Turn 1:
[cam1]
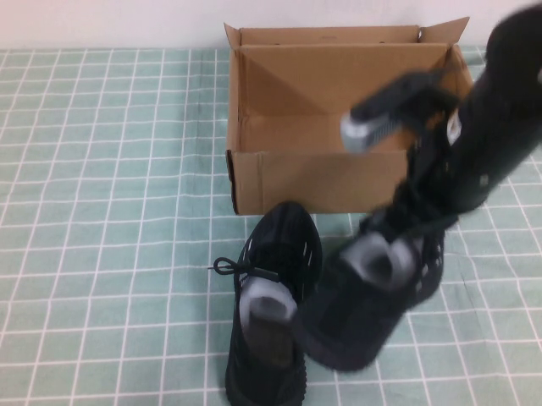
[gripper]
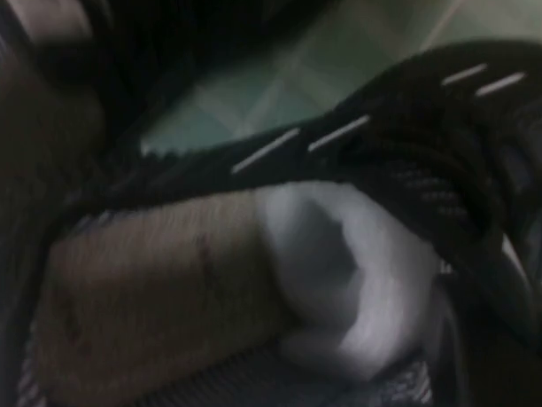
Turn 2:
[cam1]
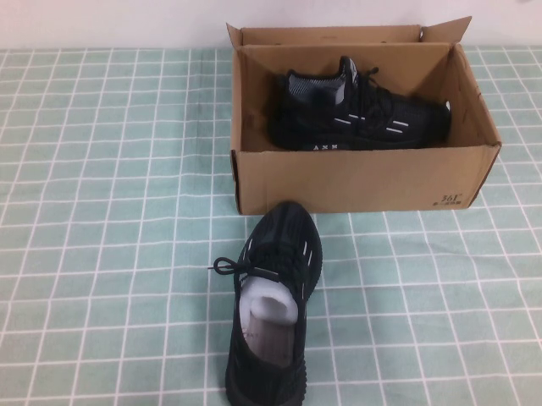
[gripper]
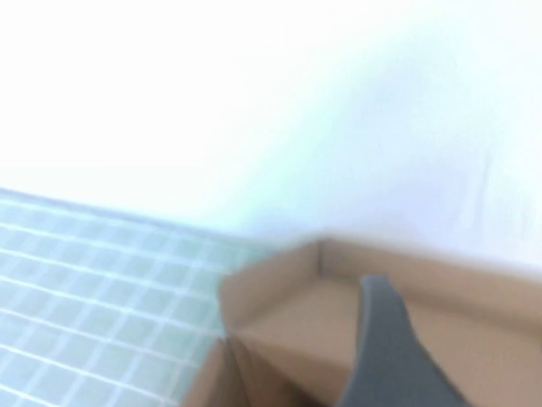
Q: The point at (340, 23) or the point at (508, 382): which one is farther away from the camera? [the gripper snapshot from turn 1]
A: The point at (340, 23) is farther.
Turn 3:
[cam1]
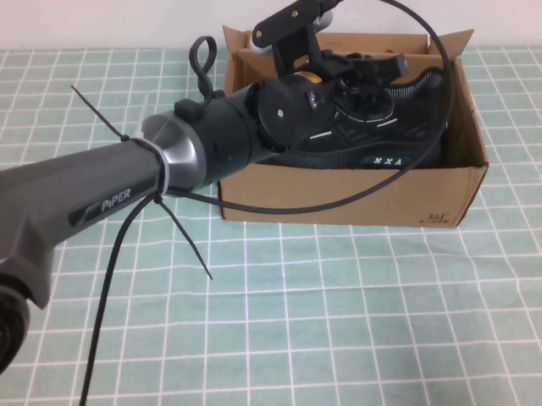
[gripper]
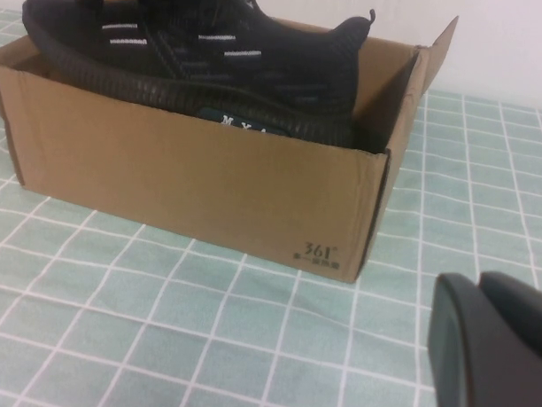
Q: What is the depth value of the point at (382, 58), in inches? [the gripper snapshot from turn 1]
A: 10.7 inches.
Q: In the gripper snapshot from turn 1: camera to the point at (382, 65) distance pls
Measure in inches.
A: I'd estimate 10.7 inches.
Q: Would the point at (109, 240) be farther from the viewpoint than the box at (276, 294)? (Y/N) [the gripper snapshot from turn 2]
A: Y
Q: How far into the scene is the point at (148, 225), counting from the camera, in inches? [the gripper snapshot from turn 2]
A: The camera is 28.1 inches from the point at (148, 225).
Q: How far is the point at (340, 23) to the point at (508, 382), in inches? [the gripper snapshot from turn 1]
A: Roughly 9.0 inches.
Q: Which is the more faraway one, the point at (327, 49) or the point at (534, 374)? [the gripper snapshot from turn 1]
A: The point at (327, 49) lies farther out.
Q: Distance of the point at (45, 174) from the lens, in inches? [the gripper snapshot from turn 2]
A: Close to 30.7 inches.
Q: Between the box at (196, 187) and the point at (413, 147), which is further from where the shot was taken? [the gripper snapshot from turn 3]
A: the point at (413, 147)
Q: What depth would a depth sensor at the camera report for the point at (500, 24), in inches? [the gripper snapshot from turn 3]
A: It's 25.5 inches away.
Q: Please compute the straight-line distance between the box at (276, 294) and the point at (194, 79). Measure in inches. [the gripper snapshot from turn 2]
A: approx 9.2 inches
